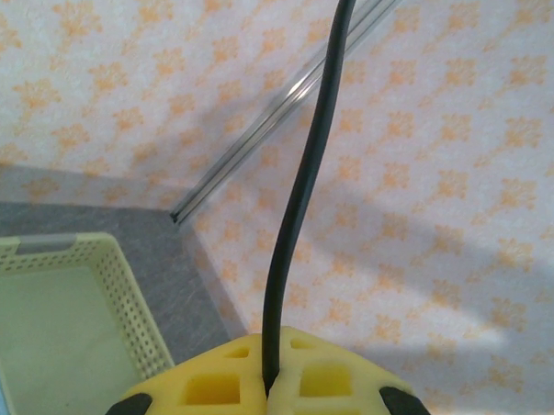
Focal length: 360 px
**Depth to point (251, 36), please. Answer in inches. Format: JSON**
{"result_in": 23.6}

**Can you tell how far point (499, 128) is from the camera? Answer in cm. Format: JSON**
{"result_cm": 58.0}

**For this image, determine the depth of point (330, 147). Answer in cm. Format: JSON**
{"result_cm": 73.3}

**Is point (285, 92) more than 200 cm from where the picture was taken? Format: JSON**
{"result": false}

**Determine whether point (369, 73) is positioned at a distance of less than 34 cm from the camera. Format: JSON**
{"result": false}

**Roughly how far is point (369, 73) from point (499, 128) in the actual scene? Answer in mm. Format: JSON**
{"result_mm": 247}

